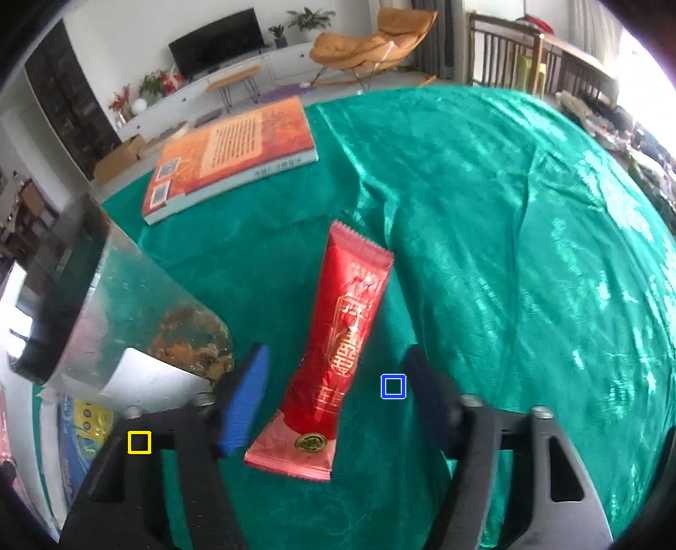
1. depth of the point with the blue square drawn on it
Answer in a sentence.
It's about 12.5 cm away.
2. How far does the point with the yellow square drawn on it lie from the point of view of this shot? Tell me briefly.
4.8 cm.
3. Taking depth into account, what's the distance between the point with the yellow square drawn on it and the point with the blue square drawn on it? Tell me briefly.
About 11.6 cm, straight-line.
